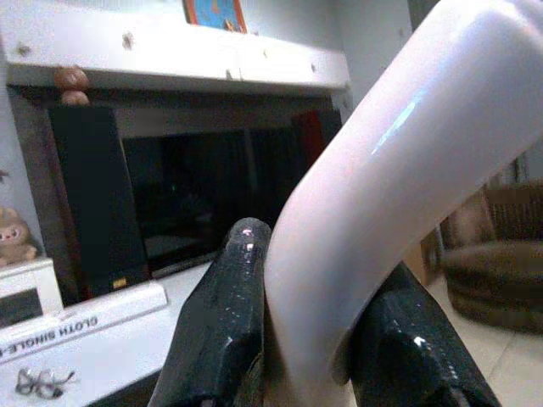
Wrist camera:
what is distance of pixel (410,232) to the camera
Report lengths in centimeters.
It's roughly 5.9 centimeters from the lens.
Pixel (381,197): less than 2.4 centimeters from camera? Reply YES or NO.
NO
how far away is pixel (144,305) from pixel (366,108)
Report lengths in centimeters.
approx 99.8 centimeters
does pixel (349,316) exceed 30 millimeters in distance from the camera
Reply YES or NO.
YES
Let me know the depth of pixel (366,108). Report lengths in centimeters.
Estimated at 6.2 centimeters.
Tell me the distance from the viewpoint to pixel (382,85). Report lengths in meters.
0.062 meters or so.
